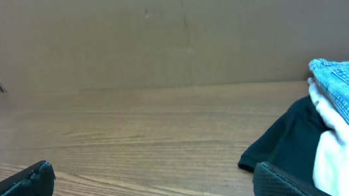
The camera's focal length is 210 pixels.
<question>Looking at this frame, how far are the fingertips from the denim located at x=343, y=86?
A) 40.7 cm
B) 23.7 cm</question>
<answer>A)</answer>
